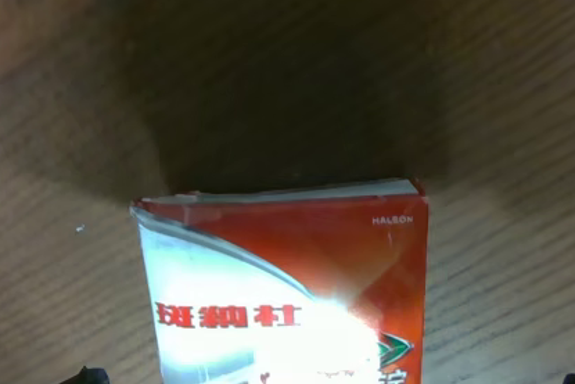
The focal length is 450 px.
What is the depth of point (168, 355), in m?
0.11
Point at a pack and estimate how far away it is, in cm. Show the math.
Location: (286, 271)
Edges: (156, 341), (421, 336)
Apparent span = sqrt((421 - 156)^2 + (341 - 336)^2) = 265 px
Physical span: about 6.6 cm
Depth = focal length * physical span / apparent span = 450 * 6.6 / 265 = 11.2 cm
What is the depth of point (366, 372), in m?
0.11
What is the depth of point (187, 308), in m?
0.11
